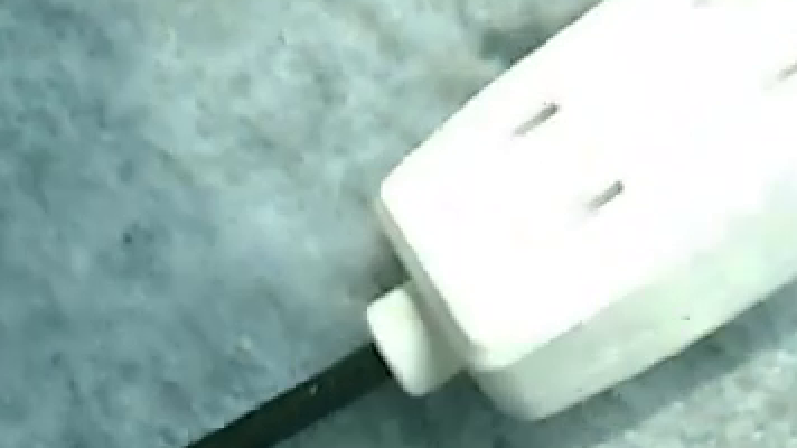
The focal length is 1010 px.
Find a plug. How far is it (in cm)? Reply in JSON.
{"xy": [735, 117], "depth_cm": 9.3}
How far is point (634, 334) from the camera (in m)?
0.10
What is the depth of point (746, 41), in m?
0.09
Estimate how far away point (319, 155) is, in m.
0.12
